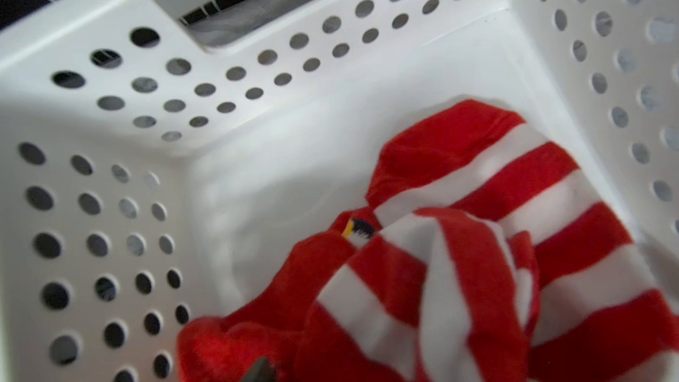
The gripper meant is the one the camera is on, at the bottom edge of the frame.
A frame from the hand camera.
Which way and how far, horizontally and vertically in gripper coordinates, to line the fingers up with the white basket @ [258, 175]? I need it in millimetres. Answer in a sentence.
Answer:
Move the gripper 57 mm left and 22 mm up.
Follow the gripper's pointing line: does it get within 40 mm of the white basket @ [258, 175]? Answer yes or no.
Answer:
No.
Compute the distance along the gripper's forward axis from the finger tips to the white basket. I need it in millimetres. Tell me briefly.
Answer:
About 87 mm along the axis.
